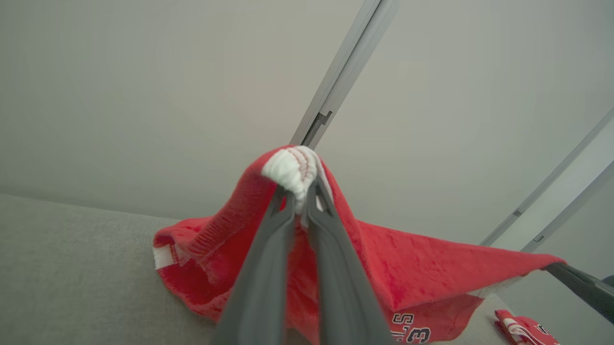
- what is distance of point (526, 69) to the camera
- It's roughly 0.619m from the lens.
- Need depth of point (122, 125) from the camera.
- Around 0.424m.
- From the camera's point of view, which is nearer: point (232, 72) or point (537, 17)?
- Pretty sure it's point (232, 72).
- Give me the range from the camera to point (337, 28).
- About 0.444m from the camera.
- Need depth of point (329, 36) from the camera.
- Roughly 0.449m from the viewpoint.
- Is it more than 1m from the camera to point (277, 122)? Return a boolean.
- False
